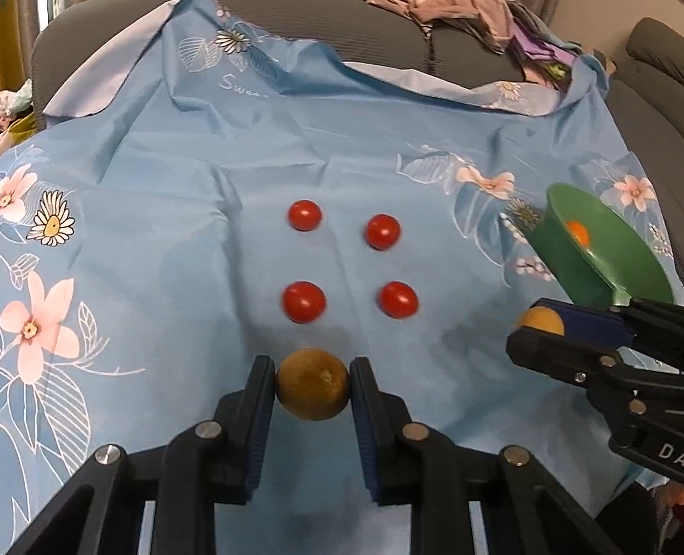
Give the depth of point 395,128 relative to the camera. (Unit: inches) approx. 18.6 inches
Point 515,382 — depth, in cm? approx. 22.2 centimetres
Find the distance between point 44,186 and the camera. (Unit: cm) approx. 22.3 centimetres
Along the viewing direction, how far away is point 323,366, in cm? approx. 11.0 centimetres
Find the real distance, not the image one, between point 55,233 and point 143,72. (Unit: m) approx. 0.329 metres
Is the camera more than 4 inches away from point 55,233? yes
